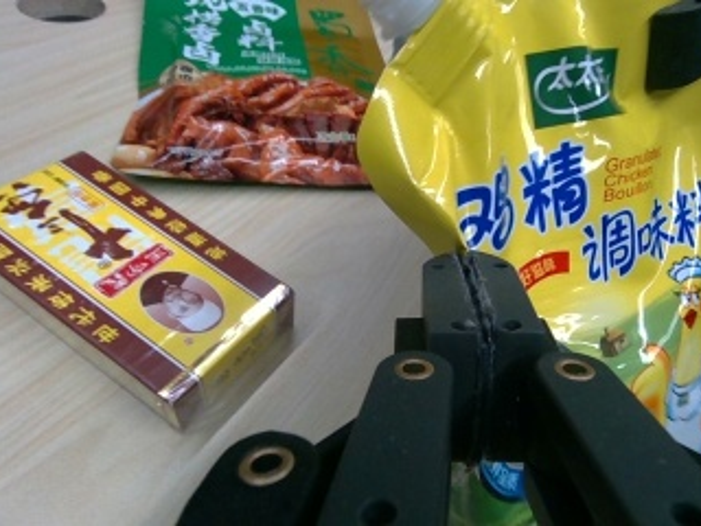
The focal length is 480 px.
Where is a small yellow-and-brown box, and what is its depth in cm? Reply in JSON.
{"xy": [156, 301], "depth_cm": 16.9}
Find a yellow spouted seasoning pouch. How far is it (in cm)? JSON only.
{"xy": [546, 167], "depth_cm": 11.7}
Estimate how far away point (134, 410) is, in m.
0.17
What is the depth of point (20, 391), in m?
0.16
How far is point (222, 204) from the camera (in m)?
0.23
